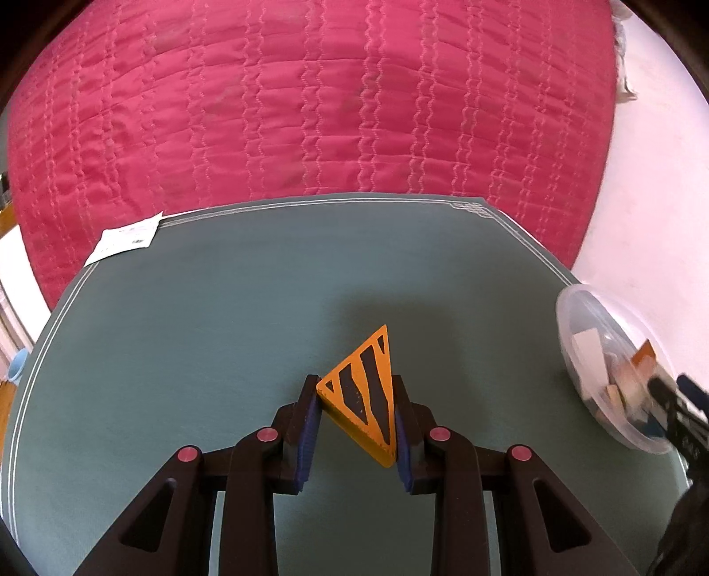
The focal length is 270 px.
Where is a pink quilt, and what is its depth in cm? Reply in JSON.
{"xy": [309, 97], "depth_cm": 34.6}
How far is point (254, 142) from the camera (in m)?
0.374
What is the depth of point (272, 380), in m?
0.178
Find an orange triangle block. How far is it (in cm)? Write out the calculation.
Location: (364, 394)
Endpoints: (322, 402), (393, 395)
Size in pixels = sqrt((393 - 322)^2 + (402 - 395)^2) = 71 px
True size: about 2.6 cm
Depth = focal length * true size / size in pixels = 270 * 2.6 / 71 = 9.9 cm
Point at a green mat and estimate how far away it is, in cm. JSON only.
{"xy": [199, 332], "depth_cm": 20.4}
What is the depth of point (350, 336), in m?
0.213
